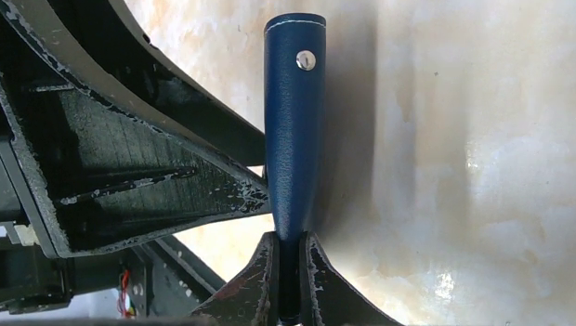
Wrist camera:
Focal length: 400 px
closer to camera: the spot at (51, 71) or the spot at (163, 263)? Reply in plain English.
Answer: Closer: the spot at (51, 71)
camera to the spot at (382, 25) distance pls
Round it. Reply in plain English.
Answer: Its depth is about 17 centimetres.
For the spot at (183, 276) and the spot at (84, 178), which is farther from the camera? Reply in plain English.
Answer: I think the spot at (183, 276).
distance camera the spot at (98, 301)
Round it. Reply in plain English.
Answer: 57 centimetres.
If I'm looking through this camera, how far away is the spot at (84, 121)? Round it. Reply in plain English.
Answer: I'd estimate 14 centimetres.
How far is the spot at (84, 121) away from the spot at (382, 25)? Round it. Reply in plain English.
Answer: They're about 12 centimetres apart.
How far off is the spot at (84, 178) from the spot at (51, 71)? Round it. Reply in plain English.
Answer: Roughly 4 centimetres in a straight line.
